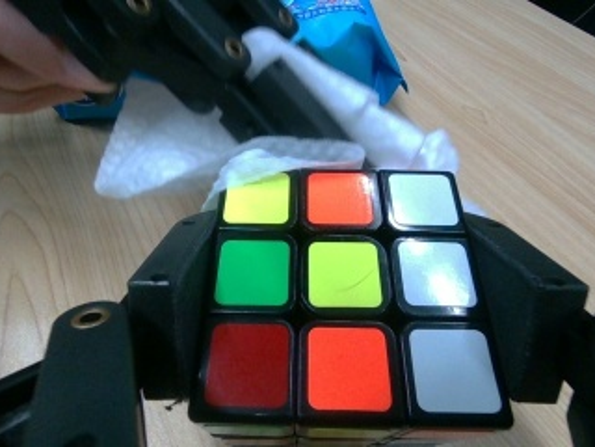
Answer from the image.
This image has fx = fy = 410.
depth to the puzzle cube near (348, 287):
72 millimeters
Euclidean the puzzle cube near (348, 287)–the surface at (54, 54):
89 millimeters
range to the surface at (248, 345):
66 millimeters
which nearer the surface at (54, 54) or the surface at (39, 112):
the surface at (54, 54)
